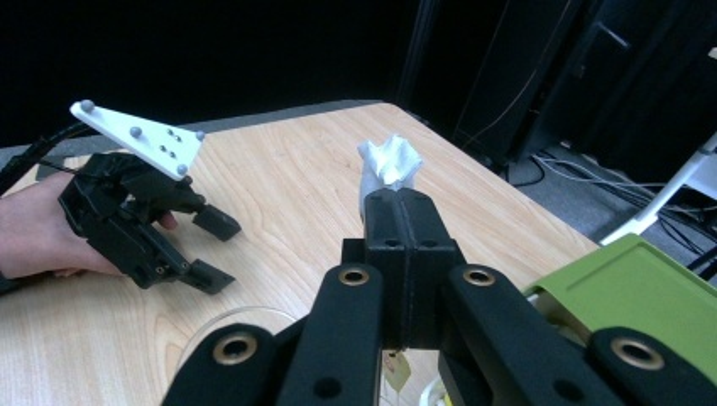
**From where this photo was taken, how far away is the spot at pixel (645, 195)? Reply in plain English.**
Looks like 1.7 m.

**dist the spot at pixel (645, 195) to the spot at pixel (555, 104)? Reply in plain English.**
Around 0.7 m, point to point.

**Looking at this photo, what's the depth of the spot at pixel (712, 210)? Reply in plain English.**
1.6 m from the camera.

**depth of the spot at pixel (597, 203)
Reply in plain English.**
1.7 m.

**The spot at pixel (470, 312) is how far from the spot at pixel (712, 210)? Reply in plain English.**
Best guess: 2.2 m.

